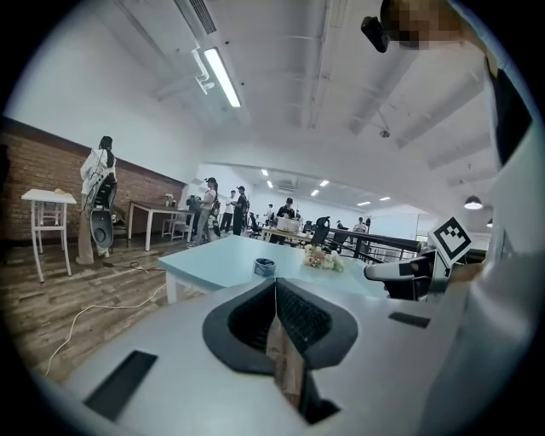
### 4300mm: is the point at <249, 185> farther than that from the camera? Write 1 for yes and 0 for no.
1

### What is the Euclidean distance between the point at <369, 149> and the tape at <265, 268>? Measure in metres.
3.904m

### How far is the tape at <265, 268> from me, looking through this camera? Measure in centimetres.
45.5cm

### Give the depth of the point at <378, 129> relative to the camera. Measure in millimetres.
2244mm

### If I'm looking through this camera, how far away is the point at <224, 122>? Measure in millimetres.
2914mm

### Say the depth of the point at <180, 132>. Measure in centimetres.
229.9cm

